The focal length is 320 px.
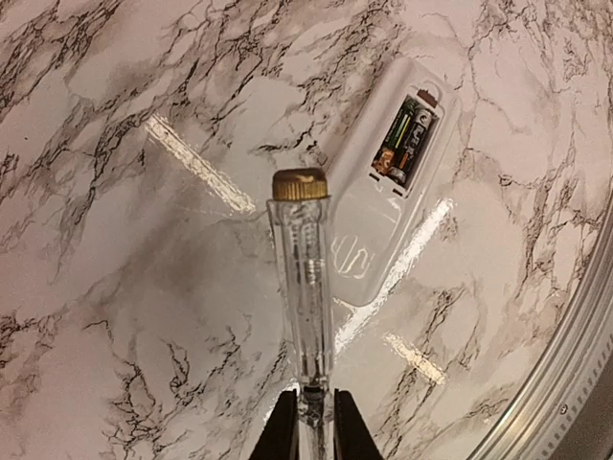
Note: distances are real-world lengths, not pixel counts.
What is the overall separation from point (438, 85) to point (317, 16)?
0.079 meters

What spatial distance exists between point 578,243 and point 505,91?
5.53 inches

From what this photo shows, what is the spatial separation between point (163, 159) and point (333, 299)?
0.108 m

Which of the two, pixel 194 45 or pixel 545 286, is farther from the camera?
pixel 545 286

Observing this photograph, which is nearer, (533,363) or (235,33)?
(235,33)

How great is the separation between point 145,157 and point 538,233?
0.254 m

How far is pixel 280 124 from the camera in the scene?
6.07 inches

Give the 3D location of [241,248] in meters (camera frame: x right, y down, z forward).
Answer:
(-0.034, 0.006, 0.151)

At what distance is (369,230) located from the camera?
14.3cm

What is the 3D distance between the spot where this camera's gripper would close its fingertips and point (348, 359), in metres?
0.074

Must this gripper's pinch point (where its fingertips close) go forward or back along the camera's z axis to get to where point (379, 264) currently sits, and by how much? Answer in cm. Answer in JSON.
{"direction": "forward", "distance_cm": 5.2}

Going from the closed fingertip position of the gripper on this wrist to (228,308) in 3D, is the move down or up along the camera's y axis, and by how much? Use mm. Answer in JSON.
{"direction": "up", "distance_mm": 19}

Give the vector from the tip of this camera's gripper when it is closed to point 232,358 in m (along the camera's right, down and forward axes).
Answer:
(-0.041, 0.008, 0.057)

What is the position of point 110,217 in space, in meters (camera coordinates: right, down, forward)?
(-0.098, -0.009, 0.136)

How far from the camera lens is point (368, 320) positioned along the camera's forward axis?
0.166m

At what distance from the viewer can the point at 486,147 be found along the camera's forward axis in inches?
7.20

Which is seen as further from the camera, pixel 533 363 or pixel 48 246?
pixel 533 363

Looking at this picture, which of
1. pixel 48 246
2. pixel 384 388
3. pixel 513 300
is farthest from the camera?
pixel 513 300

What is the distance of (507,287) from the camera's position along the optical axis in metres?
0.188

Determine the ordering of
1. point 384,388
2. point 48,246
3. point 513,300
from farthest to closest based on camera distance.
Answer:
point 513,300 > point 384,388 > point 48,246

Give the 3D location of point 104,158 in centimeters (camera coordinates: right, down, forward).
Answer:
(-10.3, -3.9, 13.5)

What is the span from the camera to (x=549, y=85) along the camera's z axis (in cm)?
20.2

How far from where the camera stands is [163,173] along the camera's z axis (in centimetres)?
14.2

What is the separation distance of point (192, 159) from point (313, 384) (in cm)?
11.5

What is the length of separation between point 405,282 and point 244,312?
0.283ft

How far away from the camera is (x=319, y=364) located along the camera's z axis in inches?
3.38

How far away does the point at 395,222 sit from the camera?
145 mm
